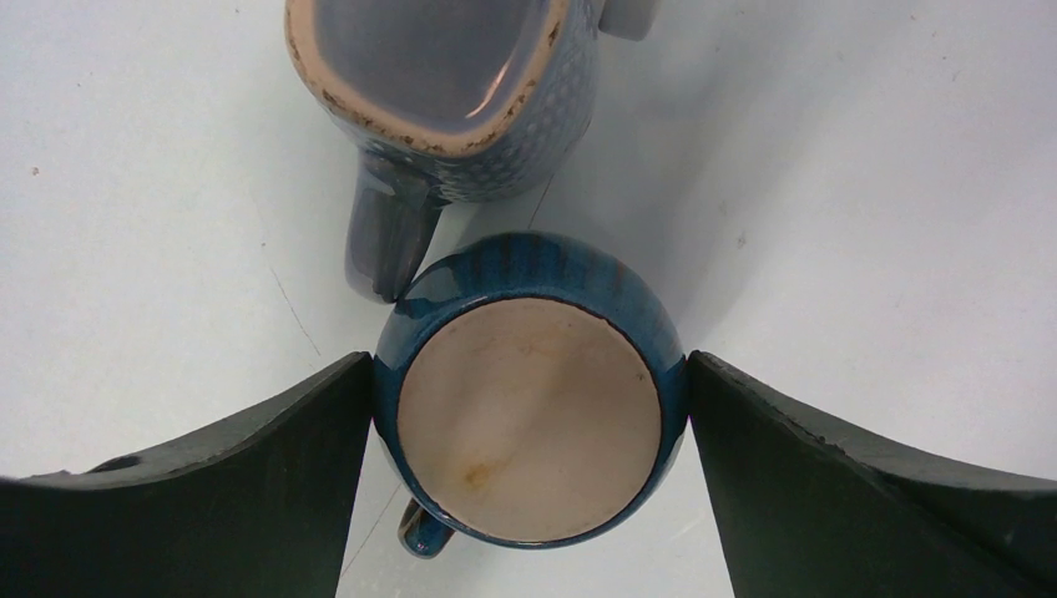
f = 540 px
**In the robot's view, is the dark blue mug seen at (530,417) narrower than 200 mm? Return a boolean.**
True

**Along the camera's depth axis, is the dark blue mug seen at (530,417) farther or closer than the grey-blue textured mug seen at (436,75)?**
farther

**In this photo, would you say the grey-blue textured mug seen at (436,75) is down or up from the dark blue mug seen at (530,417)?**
up

